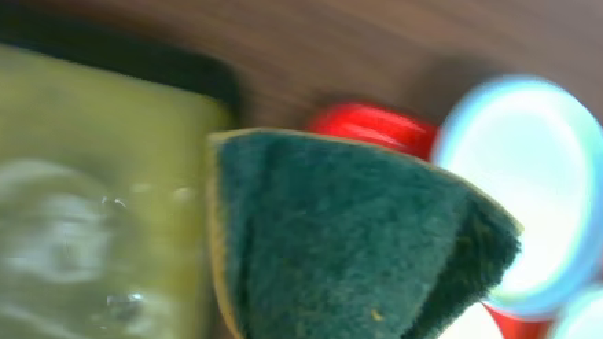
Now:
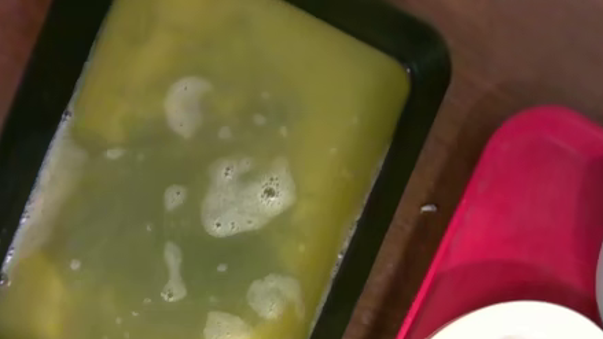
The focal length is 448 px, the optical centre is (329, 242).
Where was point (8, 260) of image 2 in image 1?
out of view
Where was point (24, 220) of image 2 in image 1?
out of view
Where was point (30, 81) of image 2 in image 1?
out of view
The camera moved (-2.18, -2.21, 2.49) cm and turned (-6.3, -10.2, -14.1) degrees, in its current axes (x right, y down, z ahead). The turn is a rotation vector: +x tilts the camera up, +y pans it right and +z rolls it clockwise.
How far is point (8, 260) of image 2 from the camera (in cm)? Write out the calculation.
In image 1: out of view, so can't triangulate
Estimated depth ≈ 24.2 cm
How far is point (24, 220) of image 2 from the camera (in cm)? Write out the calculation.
In image 1: out of view, so can't triangulate
Estimated depth ≈ 24.2 cm
